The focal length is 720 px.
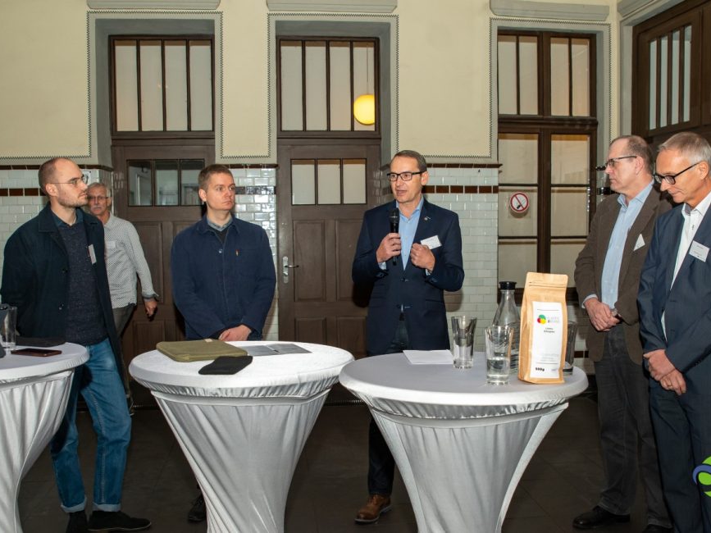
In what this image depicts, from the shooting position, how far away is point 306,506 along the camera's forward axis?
3.63 meters

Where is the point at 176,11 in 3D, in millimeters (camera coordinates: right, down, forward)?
(-1456, -2076, 5875)

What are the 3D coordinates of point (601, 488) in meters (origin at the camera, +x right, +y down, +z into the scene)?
(1.32, 1.19, 3.83)

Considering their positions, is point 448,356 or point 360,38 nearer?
point 448,356

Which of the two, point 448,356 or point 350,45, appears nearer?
point 448,356

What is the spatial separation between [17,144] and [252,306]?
11.4ft

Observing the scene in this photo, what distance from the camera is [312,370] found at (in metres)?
2.34

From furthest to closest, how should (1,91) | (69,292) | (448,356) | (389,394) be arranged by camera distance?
(1,91), (69,292), (448,356), (389,394)

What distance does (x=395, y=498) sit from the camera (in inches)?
145

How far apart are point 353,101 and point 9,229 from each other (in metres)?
3.06

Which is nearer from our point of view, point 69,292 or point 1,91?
point 69,292

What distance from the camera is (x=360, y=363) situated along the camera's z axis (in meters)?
2.35

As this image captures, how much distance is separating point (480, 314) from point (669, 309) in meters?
3.48

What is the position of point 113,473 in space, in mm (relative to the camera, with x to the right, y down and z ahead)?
(-1104, 946, 3295)

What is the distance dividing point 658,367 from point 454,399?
1108 mm

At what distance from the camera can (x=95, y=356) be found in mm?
3296

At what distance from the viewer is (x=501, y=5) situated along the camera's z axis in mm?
5986

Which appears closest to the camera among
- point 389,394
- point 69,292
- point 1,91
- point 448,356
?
point 389,394

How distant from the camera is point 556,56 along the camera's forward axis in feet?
20.7

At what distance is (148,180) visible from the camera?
6259 mm

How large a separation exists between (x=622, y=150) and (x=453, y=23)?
325cm

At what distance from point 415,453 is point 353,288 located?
417 cm

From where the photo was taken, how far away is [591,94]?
6320 millimetres
